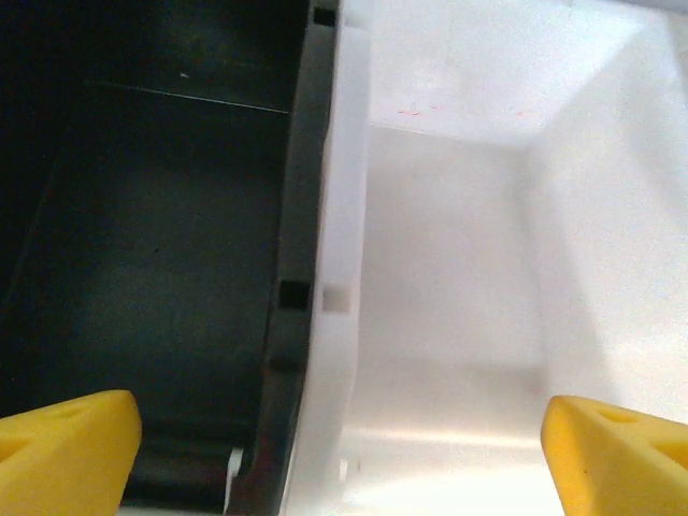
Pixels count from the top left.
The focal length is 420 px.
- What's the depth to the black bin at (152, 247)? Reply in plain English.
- The estimated depth of the black bin at (152, 247) from the camera is 17.4 centimeters.
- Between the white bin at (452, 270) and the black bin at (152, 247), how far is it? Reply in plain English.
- The 3D distance between the black bin at (152, 247) and the white bin at (452, 270) comes to 13.0 centimeters.
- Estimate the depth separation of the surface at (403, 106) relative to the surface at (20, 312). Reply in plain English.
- Behind the surface at (20, 312), at a greater camera distance, sits the surface at (403, 106), by 4.3 centimeters.
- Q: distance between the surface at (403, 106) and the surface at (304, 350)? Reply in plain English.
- The estimated distance from the surface at (304, 350) to the surface at (403, 106) is 14.4 centimeters.
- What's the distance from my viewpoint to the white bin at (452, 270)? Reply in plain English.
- The camera depth at the white bin at (452, 270) is 19.1 centimeters.
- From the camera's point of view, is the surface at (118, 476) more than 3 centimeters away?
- Yes
